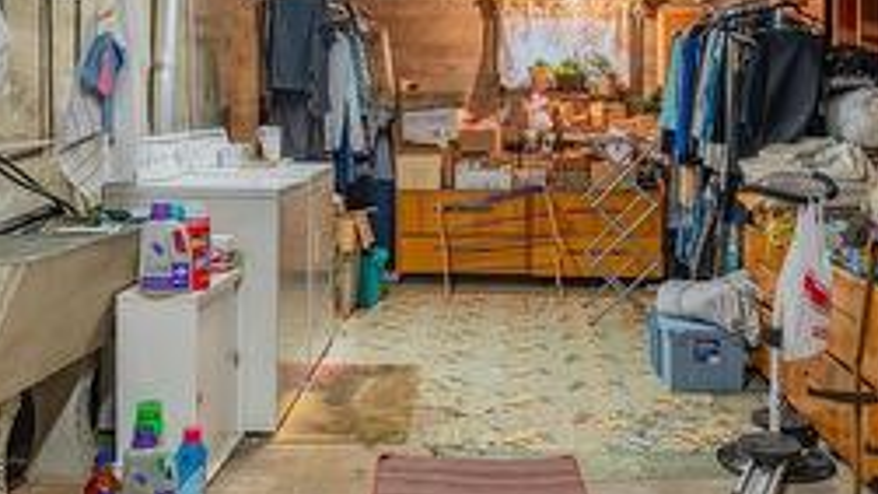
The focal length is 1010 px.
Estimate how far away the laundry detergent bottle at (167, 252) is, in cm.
353.1
